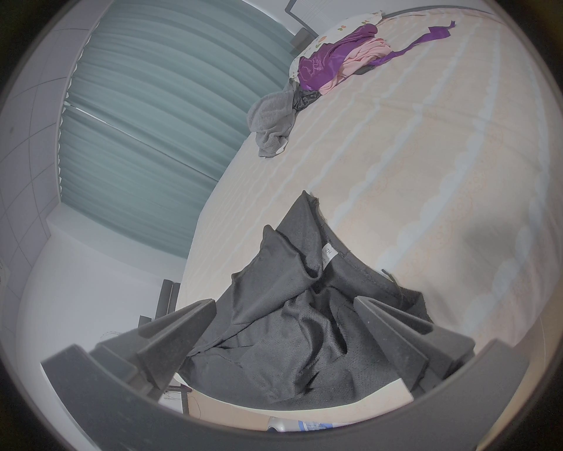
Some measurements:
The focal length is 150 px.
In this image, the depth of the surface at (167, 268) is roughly 2039 millimeters.
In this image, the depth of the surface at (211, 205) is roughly 995 millimeters.
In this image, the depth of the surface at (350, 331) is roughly 95 millimeters.
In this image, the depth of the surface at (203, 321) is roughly 71 millimeters.
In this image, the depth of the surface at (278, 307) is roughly 164 millimeters.
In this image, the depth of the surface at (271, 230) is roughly 226 millimeters.
